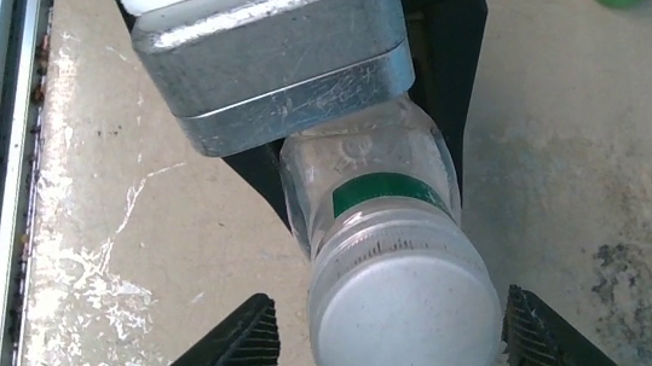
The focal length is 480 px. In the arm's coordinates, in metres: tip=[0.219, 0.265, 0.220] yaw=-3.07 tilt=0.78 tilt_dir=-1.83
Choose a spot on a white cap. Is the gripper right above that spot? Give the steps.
White cap: at (408, 321)
Where the gripper would land: (390, 316)
Offset right in the picture ≈ 0.002 m
Offset up in the picture ≈ 0.000 m
Picture right, in the arm's axes = (cos(yaw), sin(yaw)) = (cos(-3.07), sin(-3.07)) = (-0.997, -0.072)
Picture up, in the arm's axes = (-sin(yaw), cos(yaw)) = (0.072, -0.997)
Move = offset right * picture right + offset up * picture up = 0.002 * (-0.997, -0.072) + 0.000 * (0.072, -0.997) = (-0.002, 0.000) m
New position = tip + move = (0.219, 0.265) + (-0.002, 0.000) = (0.217, 0.265) m
Distance to move = sqrt((-0.002)^2 + 0.000^2) = 0.002 m
Lined up (within 0.02 m)? 0.002 < 0.02, so yes
